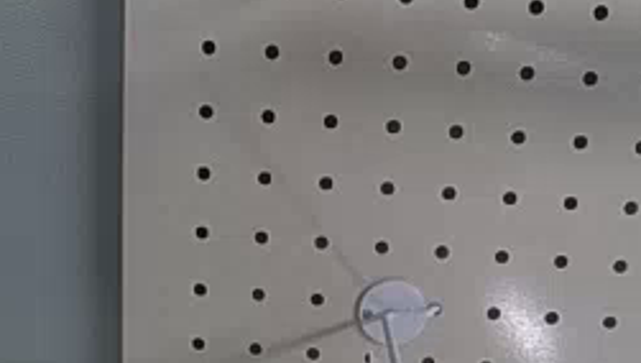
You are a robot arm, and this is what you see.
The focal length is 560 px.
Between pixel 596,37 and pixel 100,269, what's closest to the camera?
pixel 596,37

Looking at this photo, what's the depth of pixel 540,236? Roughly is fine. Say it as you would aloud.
twenty-six centimetres

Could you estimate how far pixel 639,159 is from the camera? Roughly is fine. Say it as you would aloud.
twenty-five centimetres

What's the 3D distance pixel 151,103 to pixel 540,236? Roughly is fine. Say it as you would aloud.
nineteen centimetres

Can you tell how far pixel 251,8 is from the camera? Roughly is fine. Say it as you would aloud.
twenty-five centimetres

